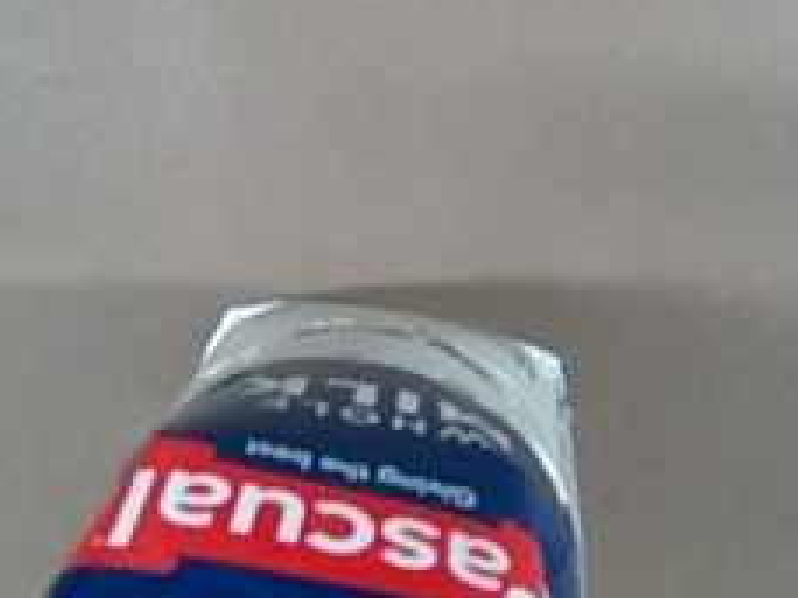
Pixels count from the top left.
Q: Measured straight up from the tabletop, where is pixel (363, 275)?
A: 0.000 m
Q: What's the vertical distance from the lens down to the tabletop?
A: 0.332 m
